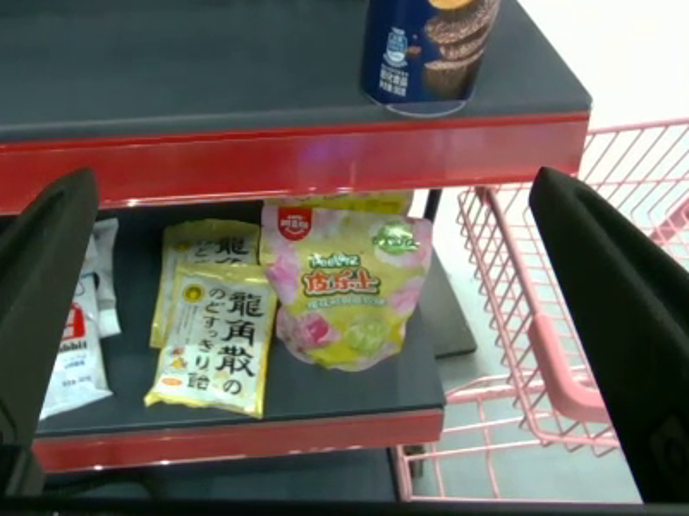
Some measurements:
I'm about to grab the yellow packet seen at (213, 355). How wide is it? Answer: Looks like 11.6 centimeters.
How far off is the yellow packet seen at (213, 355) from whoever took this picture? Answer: Roughly 65.3 centimeters.
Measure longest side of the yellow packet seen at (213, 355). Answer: Looks like 17.6 centimeters.
